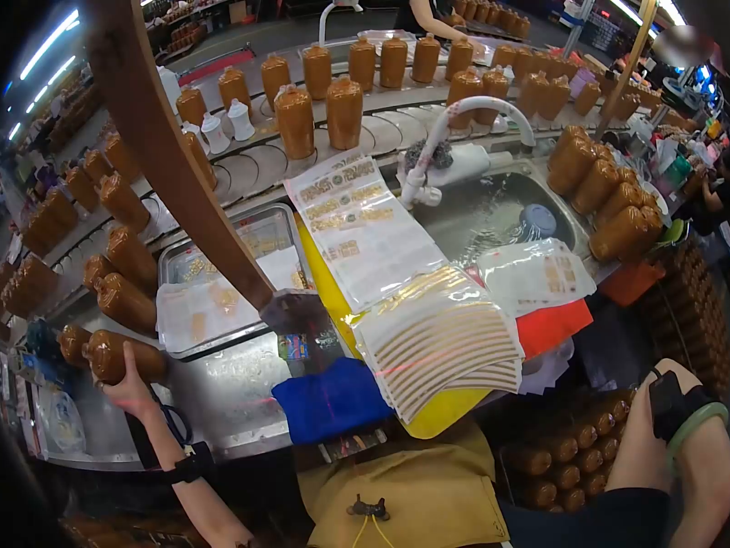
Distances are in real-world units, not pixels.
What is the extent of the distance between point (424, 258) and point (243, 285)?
0.33 m

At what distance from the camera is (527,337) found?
17.69 inches

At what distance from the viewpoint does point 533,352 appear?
0.44 m

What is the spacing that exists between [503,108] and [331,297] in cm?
43.8

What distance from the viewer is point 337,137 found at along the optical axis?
620 mm

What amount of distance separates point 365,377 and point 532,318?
13.15 inches

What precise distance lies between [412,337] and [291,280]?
243mm

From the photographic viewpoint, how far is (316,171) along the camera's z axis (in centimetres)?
57.3

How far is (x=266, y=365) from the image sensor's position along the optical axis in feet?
1.51

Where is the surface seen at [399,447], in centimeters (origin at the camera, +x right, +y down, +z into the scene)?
(5.3, 31.7, 44.1)

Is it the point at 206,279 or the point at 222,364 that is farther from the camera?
the point at 206,279

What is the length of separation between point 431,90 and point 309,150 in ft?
1.56

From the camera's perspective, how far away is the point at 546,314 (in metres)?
0.47

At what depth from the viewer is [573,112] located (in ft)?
2.77

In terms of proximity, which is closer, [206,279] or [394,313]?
[394,313]

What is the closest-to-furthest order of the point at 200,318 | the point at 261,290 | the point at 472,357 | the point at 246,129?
the point at 261,290 < the point at 472,357 < the point at 200,318 < the point at 246,129

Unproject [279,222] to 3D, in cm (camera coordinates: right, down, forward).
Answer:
(-18.2, -10.6, 56.8)

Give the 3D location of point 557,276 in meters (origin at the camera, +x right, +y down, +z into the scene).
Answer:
(0.410, 0.008, 0.501)

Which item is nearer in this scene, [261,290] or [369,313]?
[261,290]

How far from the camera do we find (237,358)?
1.532ft

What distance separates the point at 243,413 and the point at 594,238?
881mm

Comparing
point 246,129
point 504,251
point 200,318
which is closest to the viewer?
point 200,318

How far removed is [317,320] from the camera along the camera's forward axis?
48.7cm
